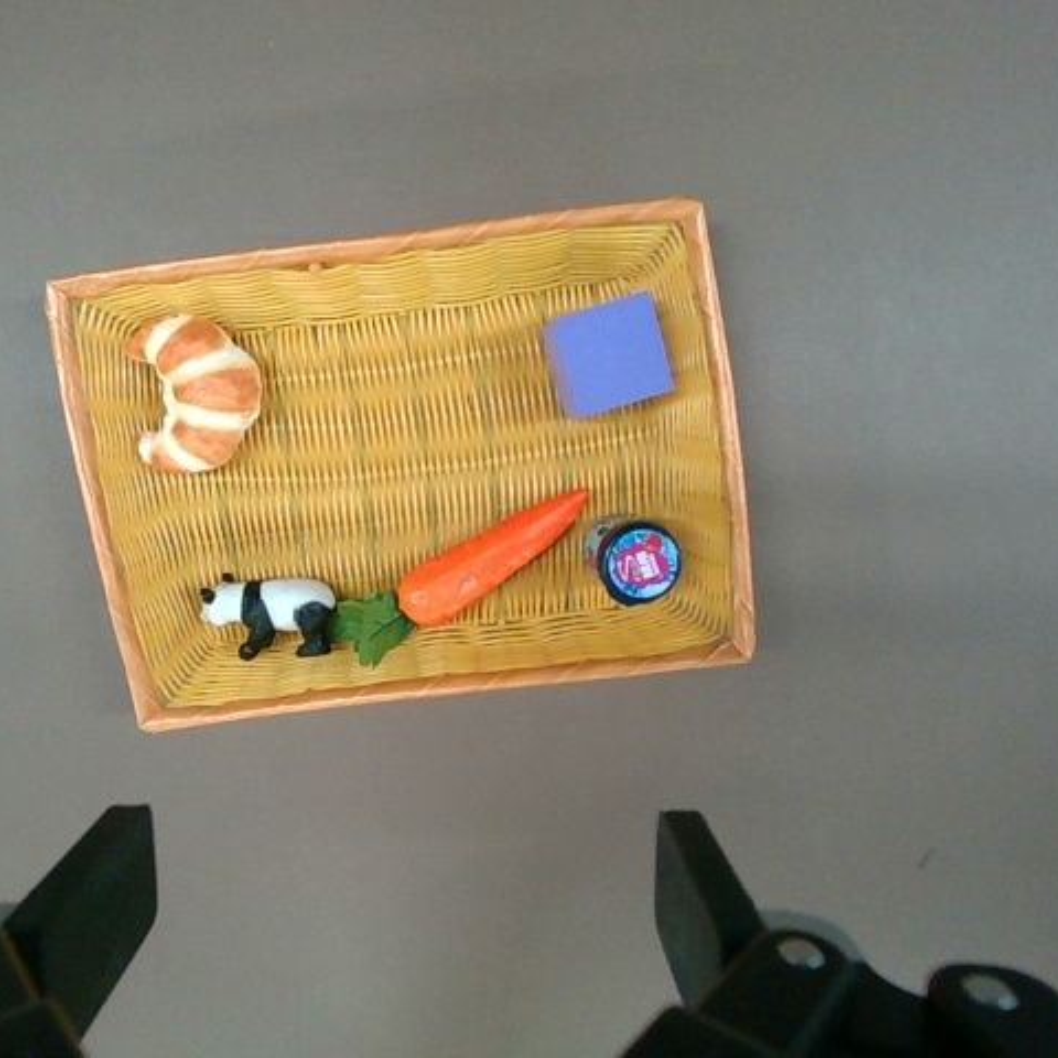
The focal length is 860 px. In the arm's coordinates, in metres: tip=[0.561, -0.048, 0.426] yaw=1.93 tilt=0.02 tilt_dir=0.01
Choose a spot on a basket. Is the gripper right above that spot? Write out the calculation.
Basket: at (411, 428)
Going straight down, the gripper lands at: (447, 571)
Error right in the picture ≈ -0.024 m
Error up in the picture ≈ 0.092 m
Picture right, in the arm's axes = (cos(yaw), sin(yaw)) = (cos(1.93), sin(1.93)) = (-0.352, 0.936)
Picture up, in the arm's axes = (-sin(yaw), cos(yaw)) = (-0.936, -0.352)
Move = error right · picture right + error up · picture up = -0.024 · (-0.352, 0.936) + 0.092 · (-0.936, -0.352) = (-0.078, -0.055) m
Goal = tip + move = (0.561, -0.048) + (-0.078, -0.055) = (0.483, -0.103) m
Length of the move = √((-0.078)² + (-0.055)²) = 0.095 m
Lined up (within 0.02 m)? 0.095 ≥ 0.02, so no
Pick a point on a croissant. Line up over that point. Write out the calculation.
Croissant: at (210, 375)
Going straight down, the gripper lands at: (447, 571)
Error right in the picture ≈ -0.143 m
Error up in the picture ≈ 0.126 m
Picture right, in the arm's axes = (cos(yaw), sin(yaw)) = (cos(1.93), sin(1.93)) = (-0.352, 0.936)
Picture up, in the arm's axes = (-sin(yaw), cos(yaw)) = (-0.936, -0.352)
Move = error right · picture right + error up · picture up = -0.143 · (-0.352, 0.936) + 0.126 · (-0.936, -0.352) = (-0.068, -0.178) m
Goal = tip + move = (0.561, -0.048) + (-0.068, -0.178) = (0.493, -0.226) m
Length of the move = √((-0.068)² + (-0.178)²) = 0.191 m
Lined up before moving (within 0.02 m)? 0.191 ≥ 0.02, so no
